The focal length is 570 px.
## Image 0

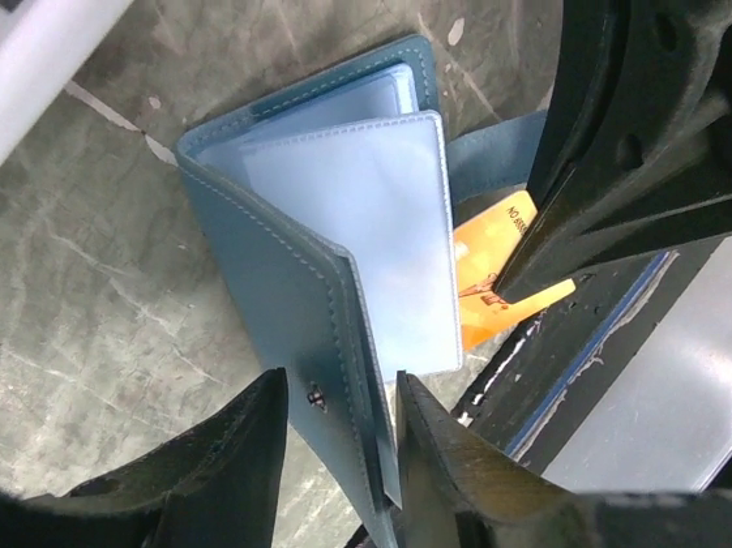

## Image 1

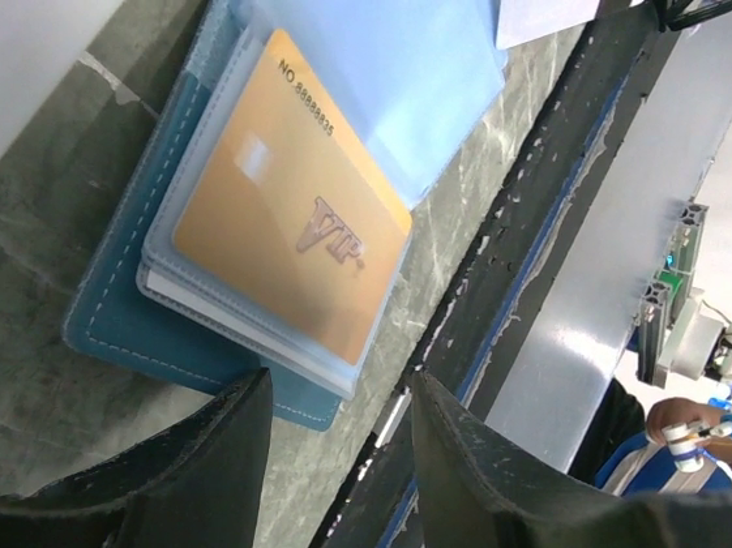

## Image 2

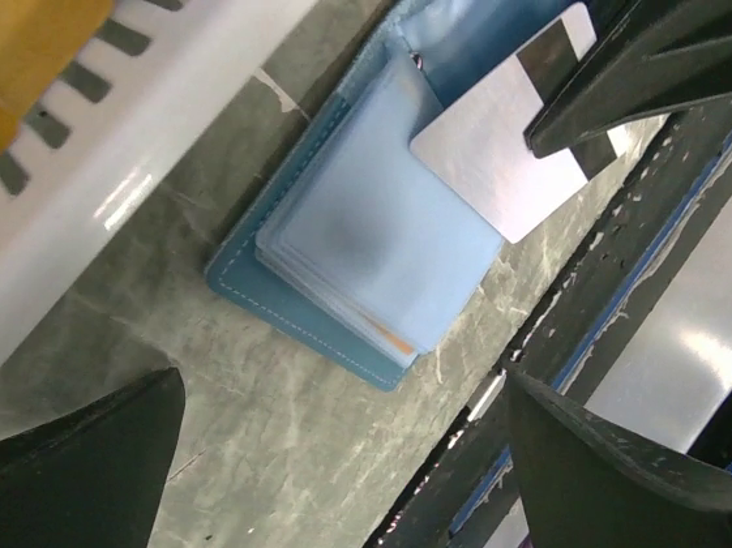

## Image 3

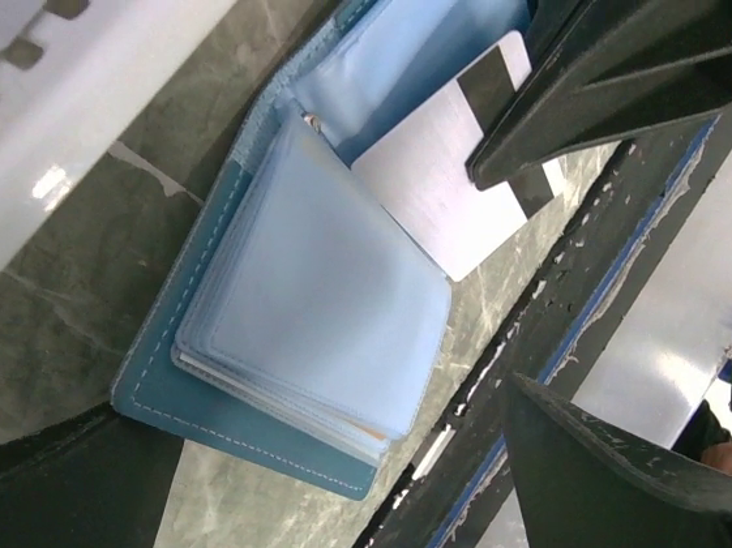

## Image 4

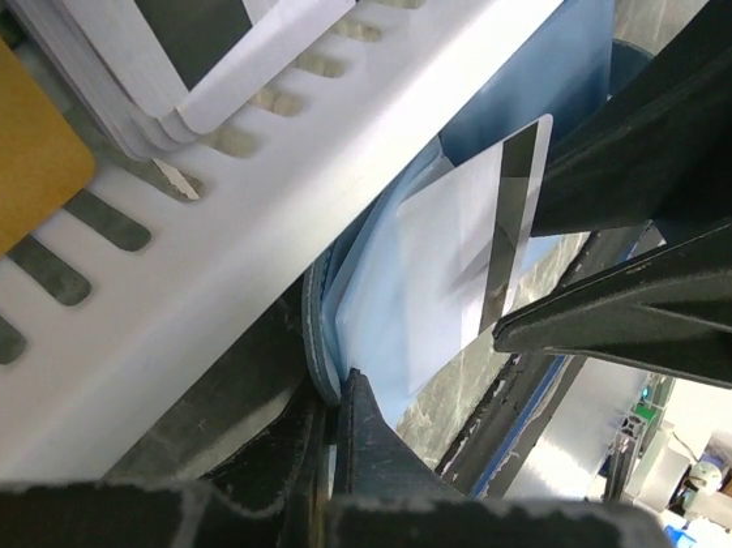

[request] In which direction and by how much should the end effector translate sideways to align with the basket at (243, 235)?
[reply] 0.8 centimetres to the left
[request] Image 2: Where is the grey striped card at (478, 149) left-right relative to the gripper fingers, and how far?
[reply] 3.9 centimetres to the right
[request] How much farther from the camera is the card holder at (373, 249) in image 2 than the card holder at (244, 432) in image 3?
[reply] 3.3 centimetres
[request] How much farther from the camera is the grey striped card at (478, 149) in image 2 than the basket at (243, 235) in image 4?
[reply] 9.9 centimetres
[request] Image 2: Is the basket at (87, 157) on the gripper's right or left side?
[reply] left
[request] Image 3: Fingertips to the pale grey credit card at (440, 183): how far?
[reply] 6.7 centimetres
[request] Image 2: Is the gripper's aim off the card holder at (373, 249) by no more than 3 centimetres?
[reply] yes
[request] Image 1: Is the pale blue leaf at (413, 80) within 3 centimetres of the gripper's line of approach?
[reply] no
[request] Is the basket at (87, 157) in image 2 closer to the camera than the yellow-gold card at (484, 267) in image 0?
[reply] yes
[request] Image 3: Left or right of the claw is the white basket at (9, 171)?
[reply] left
